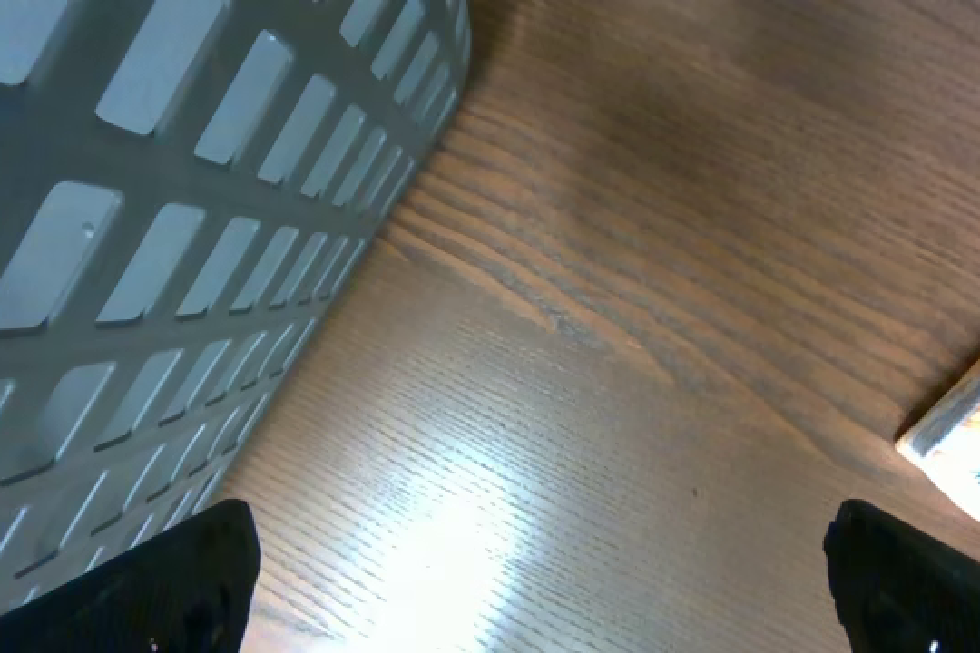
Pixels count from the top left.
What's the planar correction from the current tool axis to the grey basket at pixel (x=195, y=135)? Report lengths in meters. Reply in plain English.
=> The sideways and vertical offset from the gripper's axis to the grey basket at pixel (x=195, y=135) is 0.059 meters to the left and 0.057 meters up.
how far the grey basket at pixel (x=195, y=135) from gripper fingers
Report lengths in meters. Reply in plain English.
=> Measured at the fingertips, my distance to the grey basket at pixel (x=195, y=135) is 0.090 meters.
